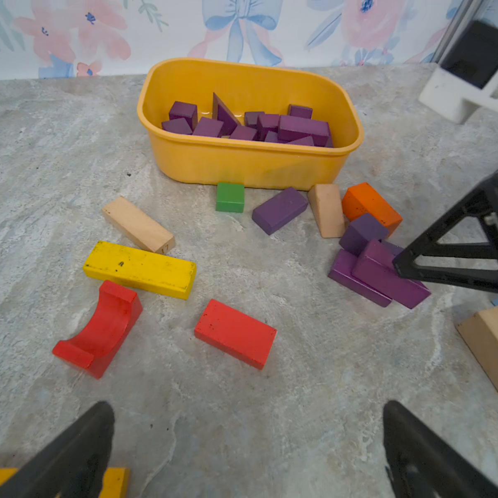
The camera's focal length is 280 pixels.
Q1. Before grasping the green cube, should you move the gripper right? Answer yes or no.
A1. No

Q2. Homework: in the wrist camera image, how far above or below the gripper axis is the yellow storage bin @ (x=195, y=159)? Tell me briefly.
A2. 3.8 cm up relative to the gripper axis.

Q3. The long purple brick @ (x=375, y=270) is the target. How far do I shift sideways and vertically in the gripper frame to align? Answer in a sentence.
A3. You'd move 11.3 cm to the right and 3.8 cm down.

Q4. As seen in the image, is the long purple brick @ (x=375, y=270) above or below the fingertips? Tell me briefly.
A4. The long purple brick @ (x=375, y=270) appears above the fingertips in the image.

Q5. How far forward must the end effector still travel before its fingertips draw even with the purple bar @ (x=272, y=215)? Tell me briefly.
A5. Roughly 21.6 cm ahead of the tips.

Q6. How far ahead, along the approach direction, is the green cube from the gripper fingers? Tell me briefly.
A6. Around 23.9 cm to go.

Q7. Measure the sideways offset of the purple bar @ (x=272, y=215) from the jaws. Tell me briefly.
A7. From here, 2.5 cm to the right.

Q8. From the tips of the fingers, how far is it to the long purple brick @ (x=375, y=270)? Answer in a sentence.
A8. That's about 19.4 cm.

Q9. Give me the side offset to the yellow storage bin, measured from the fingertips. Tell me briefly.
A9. Maybe 5.6 cm to the left.

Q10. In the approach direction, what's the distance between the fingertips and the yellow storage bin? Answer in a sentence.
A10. The yellow storage bin is 23.6 cm ahead.

